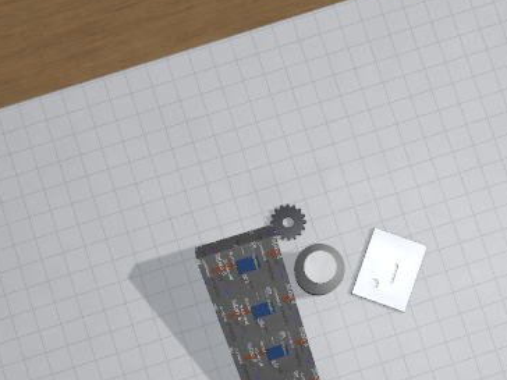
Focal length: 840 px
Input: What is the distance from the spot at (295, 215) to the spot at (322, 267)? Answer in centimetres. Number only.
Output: 12.4
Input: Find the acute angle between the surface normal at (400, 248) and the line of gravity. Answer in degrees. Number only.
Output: 0
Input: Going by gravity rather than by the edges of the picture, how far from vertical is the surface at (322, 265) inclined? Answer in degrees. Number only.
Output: 90
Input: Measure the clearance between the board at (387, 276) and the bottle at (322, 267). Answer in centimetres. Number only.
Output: 1.6
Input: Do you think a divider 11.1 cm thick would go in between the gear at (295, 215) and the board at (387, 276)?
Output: No
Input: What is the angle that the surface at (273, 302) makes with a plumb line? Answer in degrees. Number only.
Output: 55
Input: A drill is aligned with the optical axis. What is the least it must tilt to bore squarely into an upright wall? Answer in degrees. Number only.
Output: 81
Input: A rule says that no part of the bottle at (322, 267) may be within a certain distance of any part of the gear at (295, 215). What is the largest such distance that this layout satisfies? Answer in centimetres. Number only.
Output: 1.8
